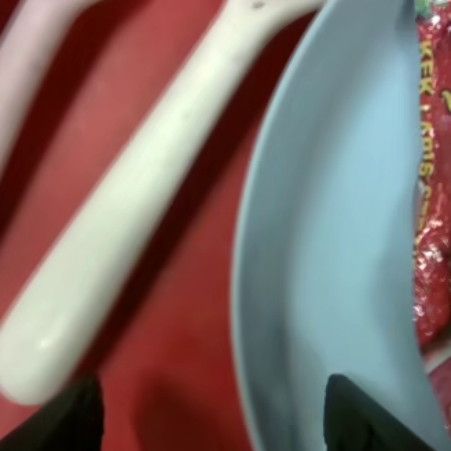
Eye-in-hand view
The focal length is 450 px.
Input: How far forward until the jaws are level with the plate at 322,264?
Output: 0.015 meters.
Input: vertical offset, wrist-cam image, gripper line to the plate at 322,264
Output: Up: 0.023 meters.
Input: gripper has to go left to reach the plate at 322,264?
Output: No.
